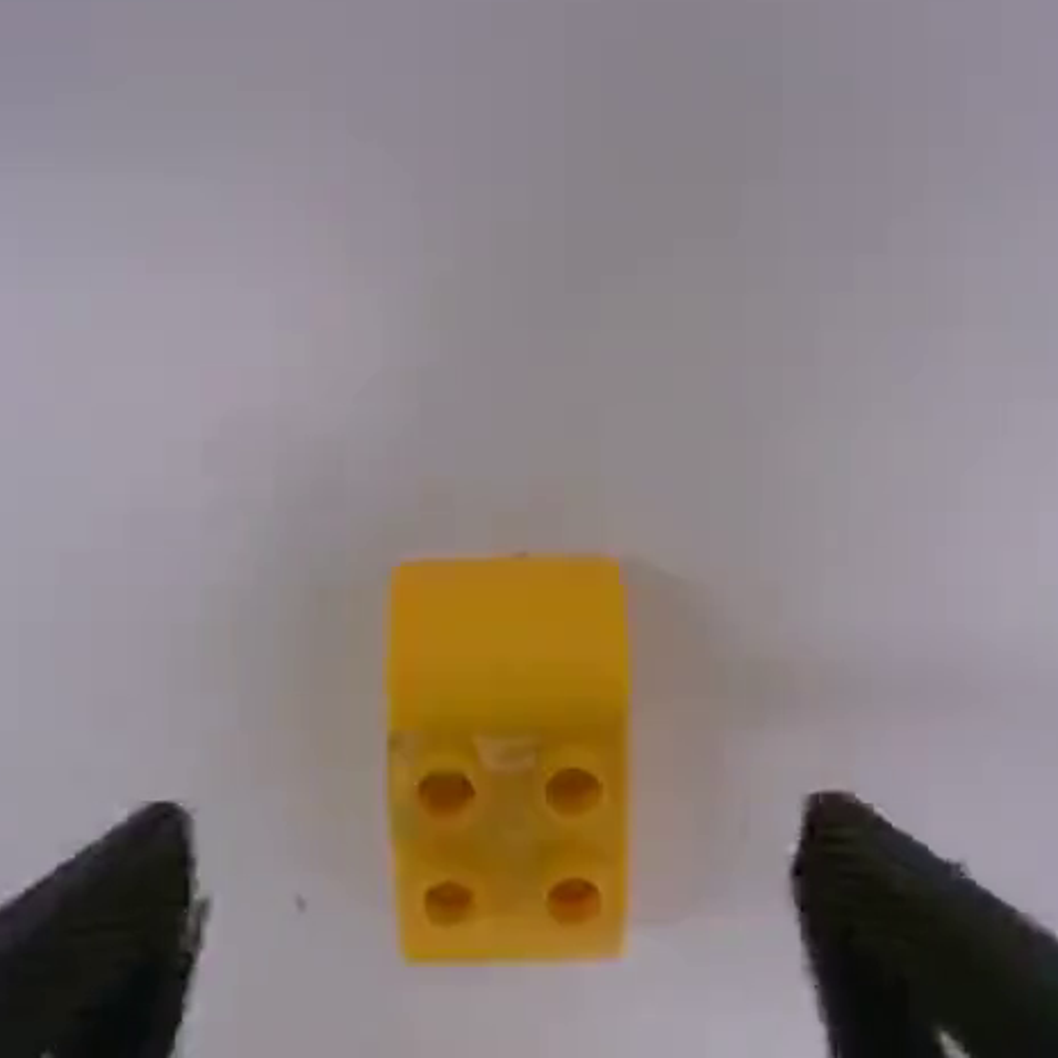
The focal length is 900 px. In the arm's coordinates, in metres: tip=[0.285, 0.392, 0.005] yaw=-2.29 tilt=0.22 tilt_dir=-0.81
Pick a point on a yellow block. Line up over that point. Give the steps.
Yellow block: at (508, 649)
Spot straight below the gripper: (498, 789)
Error right in the image ≈ 0.000 m
Error up in the image ≈ 0.016 m
Image right, in the arm's axes = (cos(yaw), sin(yaw)) = (cos(-2.29), sin(-2.29)) = (-0.659, -0.752)
Image up, in the arm's axes = (-sin(yaw), cos(yaw)) = (0.752, -0.659)
Move = error right · image right + error up · image up = 0.000 · (-0.659, -0.752) + 0.016 · (0.752, -0.659) = (0.012, -0.011) m
Target = tip + move = (0.285, 0.392) + (0.012, -0.011) = (0.297, 0.381) m
Distance to move = √(0.012² + (-0.011)²) = 0.016 m
Lined up to begin with (within 0.02 m)? 0.016 < 0.02, so yes
